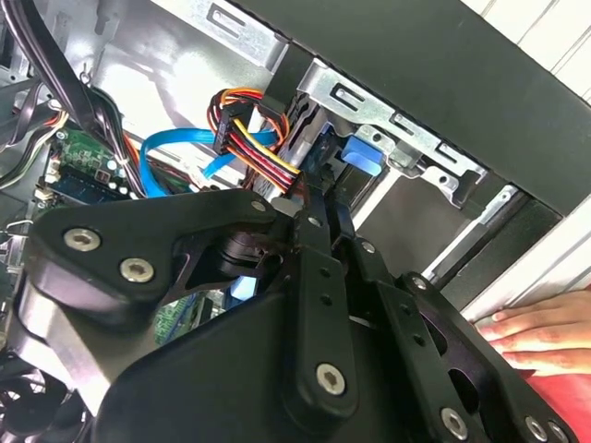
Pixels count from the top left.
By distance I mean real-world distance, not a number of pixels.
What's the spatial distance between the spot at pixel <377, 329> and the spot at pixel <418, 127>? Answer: about 7.8cm
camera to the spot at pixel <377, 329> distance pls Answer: about 9.5cm
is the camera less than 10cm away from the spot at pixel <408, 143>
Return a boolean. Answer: false
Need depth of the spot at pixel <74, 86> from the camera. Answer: about 17.2cm
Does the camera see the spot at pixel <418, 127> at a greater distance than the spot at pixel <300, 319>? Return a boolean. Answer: true
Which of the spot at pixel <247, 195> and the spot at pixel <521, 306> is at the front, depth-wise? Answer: the spot at pixel <247, 195>
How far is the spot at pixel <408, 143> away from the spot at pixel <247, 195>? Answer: about 6.6cm
